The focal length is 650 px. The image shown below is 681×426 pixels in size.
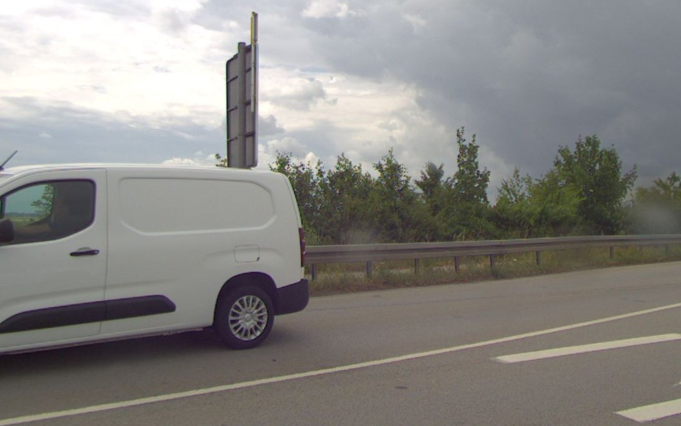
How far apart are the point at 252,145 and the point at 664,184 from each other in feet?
88.8

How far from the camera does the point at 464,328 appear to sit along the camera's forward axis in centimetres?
795

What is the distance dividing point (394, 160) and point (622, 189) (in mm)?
13172

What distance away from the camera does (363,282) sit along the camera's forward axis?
11.7 meters

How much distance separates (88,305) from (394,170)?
1620 centimetres

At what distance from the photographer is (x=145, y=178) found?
6185mm

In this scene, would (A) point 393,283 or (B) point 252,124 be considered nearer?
(A) point 393,283

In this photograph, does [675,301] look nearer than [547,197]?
Yes

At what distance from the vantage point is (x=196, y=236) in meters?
6.37

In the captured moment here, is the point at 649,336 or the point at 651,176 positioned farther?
the point at 651,176

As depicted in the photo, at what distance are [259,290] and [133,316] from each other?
1.34m

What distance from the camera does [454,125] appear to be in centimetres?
2384

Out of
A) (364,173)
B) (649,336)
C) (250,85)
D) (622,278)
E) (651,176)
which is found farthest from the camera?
(651,176)

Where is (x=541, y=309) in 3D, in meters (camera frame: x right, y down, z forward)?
(3.00, 1.38, 9.60)

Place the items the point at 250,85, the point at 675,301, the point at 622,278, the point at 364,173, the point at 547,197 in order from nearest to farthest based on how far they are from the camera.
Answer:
the point at 675,301 < the point at 622,278 < the point at 250,85 < the point at 364,173 < the point at 547,197

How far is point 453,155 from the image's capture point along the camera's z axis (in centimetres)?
2403

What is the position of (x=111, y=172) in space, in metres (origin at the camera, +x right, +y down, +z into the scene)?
(-2.14, -0.37, 6.11)

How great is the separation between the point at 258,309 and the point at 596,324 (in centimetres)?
450

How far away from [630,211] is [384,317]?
22657 millimetres

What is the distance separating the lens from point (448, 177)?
23.2 meters

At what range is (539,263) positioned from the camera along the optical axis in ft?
51.1

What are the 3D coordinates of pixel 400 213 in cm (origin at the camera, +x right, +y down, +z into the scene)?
(190, 1, 2054)

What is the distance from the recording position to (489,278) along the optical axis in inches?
522
